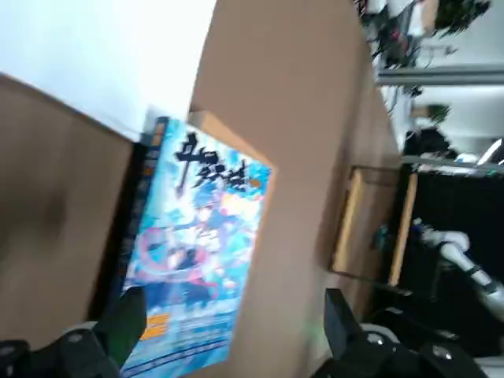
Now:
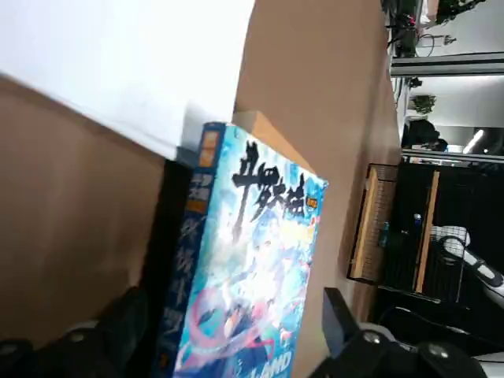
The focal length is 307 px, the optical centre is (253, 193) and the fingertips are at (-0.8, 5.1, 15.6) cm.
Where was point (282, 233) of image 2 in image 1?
[224, 202]
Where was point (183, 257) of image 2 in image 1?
[137, 205]
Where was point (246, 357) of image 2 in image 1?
[190, 290]
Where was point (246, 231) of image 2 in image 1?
[187, 194]
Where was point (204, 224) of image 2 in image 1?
[151, 183]
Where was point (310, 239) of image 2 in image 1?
[254, 213]
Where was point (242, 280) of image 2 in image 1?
[185, 229]
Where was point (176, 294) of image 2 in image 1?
[131, 229]
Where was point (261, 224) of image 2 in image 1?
[202, 191]
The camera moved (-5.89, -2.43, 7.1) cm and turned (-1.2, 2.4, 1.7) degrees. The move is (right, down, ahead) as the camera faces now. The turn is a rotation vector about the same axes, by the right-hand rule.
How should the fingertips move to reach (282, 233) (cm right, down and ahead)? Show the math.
Match in image 1: (224, 202)
Lens distortion: small
Corrected for the turn = (224, 202) rotated by (1.2, -2.4, -1.7) degrees = (211, 197)
Parallax in x = 211 - 282 = -71 px
Pixels from centre = 211 - 253 = -42 px
Depth = (focal length * move right - pixels from centre * move ahead) / parallax = (307 * (-5.89) - (-42) * 7.1) / (-71) = (-1808.23 - (-298.2)) / (-71) = -1510.03 / (-71) = 21.3 cm
Right of the camera = (x - centre x) * depth / focal length = (282 - 253) * 21.3 / 307 = 2.0 cm
Down from the camera = (y - centre y) * depth / focal length = (233 - 193) * 21.3 / 307 = 2.8 cm
Offset = (right, down, depth) - fingertips = (2.0, 2.8, 21.3) - (-0.8, 5.1, 15.6) = (2.8, -2.3, 5.7) cm
Is that point where the fingertips would close? no
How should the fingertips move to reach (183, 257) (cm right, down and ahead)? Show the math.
Match in image 1: (137, 205)
Lens distortion: small
Corrected for the turn = (137, 205) rotated by (1.2, -2.4, -1.7) degrees = (122, 202)
Parallax in x = 122 - 183 = -61 px
Pixels from centre = 122 - 253 = -131 px
Depth = (focal length * move right - pixels from centre * move ahead) / parallax = (307 * (-5.89) - (-131) * 7.1) / (-61) = (-1808.23 - (-930.1)) / (-61) = -878.13 / (-61) = 14.4 cm
Right of the camera = (x - centre x) * depth / focal length = (183 - 253) * 14.4 / 307 = -3.3 cm
Down from the camera = (y - centre y) * depth / focal length = (257 - 193) * 14.4 / 307 = 3.0 cm
Offset = (right, down, depth) - fingertips = (-3.3, 3.0, 14.4) - (-0.8, 5.1, 15.6) = (-2.5, -2.1, -1.2) cm
Is that point where the fingertips would close? no
